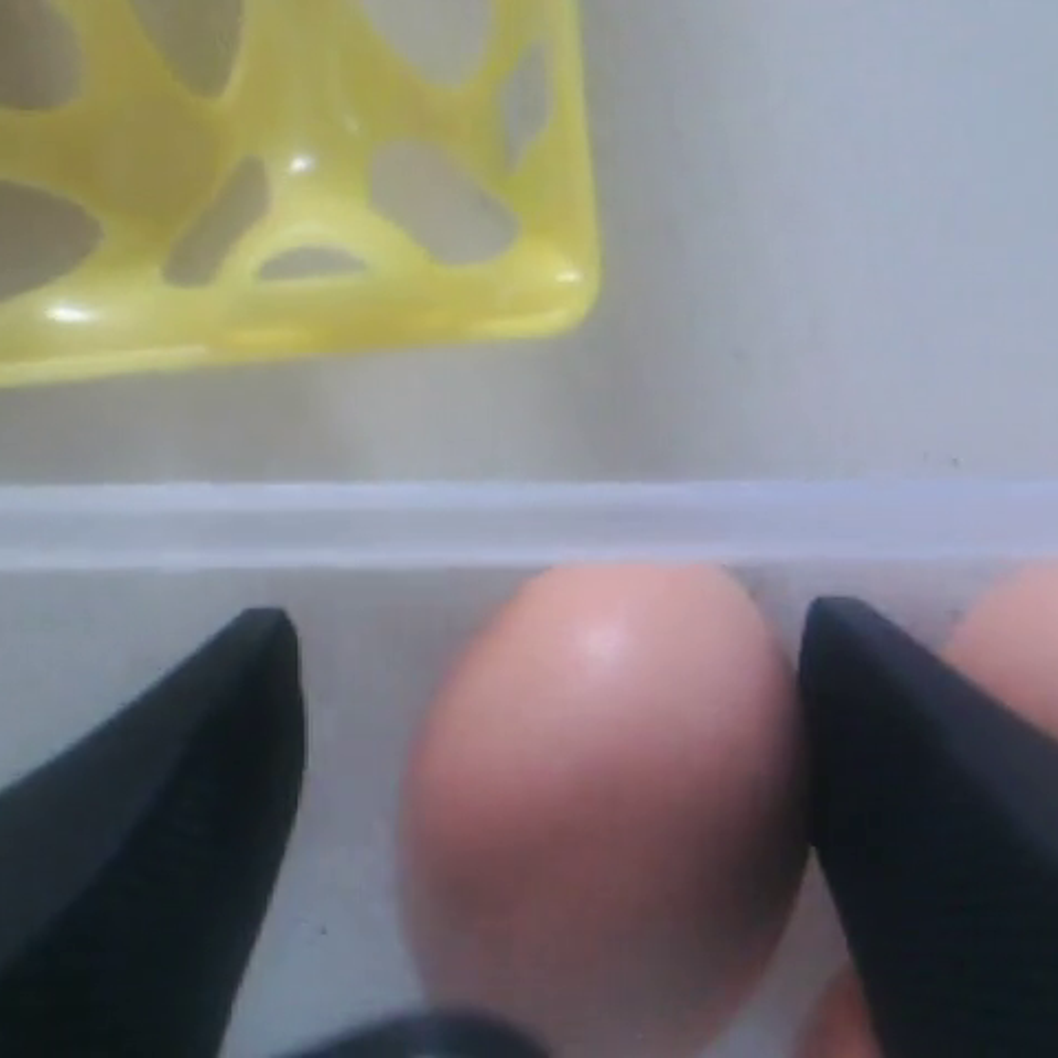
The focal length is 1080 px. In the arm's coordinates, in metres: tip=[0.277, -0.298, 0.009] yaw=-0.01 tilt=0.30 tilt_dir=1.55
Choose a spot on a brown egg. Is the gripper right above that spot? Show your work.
Brown egg: at (605, 827)
Going straight down, the gripper lands at: (559, 768)
Offset right in the image: about 0.004 m
Offset up in the image: about -0.001 m
Image right, in the arm's axes = (cos(yaw), sin(yaw)) = (cos(-0.01), sin(-0.01)) = (1.000, -0.010)
Image up, in the arm's axes = (-sin(yaw), cos(yaw)) = (0.010, 1.000)
Move = offset right * image right + offset up * image up = 0.004 * (1.000, -0.010) + (-0.001) * (0.010, 1.000) = (0.004, -0.001) m
Target = tip + move = (0.277, -0.298) + (0.004, -0.001) = (0.281, -0.299) m
Distance to move = sqrt(0.004^2 + (-0.001)^2) = 0.004 m
Lined up (within 0.02 m)? 0.004 < 0.02, so yes
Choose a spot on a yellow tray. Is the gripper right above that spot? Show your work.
Yellow tray: at (95, 186)
Going straight down, the gripper lands at: (559, 768)
Offset right in the image: about -0.056 m
Offset up in the image: about 0.066 m
Image right, in the arm's axes = (cos(yaw), sin(yaw)) = (cos(-0.01), sin(-0.01)) = (1.000, -0.010)
Image up, in the arm's axes = (-sin(yaw), cos(yaw)) = (0.010, 1.000)
Move = offset right * image right + offset up * image up = -0.056 * (1.000, -0.010) + 0.066 * (0.010, 1.000) = (-0.055, 0.067) m
Target = tip + move = (0.277, -0.298) + (-0.055, 0.067) = (0.222, -0.231) m
Distance to move = sqrt((-0.055)^2 + 0.067^2) = 0.087 m
Lined up (within 0.02 m)? 0.087 >= 0.02, so no
